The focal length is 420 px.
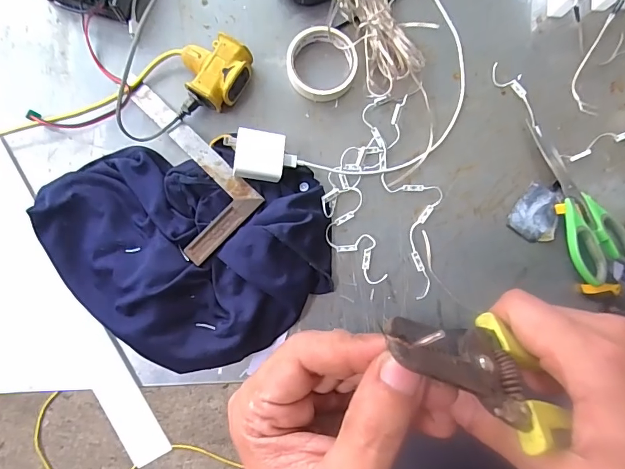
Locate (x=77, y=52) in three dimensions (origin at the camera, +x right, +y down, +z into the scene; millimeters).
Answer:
(-312, -242, 555)

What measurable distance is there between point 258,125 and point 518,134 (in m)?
0.345

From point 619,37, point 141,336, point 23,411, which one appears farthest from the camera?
point 23,411

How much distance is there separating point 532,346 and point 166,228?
0.425m

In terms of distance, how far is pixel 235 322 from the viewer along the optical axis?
49.8 centimetres

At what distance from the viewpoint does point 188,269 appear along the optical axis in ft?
1.649

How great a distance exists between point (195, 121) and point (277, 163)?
0.423 feet

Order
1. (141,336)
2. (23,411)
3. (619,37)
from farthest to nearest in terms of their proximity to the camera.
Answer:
1. (23,411)
2. (619,37)
3. (141,336)

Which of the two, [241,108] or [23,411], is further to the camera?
[23,411]

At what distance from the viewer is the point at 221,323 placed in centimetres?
51.2

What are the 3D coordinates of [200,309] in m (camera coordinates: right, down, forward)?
(-0.138, 0.092, 0.514)

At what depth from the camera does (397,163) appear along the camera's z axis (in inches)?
21.52

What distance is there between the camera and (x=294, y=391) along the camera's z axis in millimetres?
170

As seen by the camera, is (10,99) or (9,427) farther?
(9,427)

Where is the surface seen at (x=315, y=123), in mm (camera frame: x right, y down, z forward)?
(3, -147, 557)

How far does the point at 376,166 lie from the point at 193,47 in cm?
27.8

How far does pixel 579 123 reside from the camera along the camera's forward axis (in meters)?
0.552

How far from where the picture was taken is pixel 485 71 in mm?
559

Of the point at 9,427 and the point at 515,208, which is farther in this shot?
the point at 9,427

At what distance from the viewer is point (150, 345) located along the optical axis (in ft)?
1.671

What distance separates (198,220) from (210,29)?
0.263 metres

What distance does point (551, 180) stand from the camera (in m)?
0.550

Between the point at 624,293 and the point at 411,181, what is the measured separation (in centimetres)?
30.8
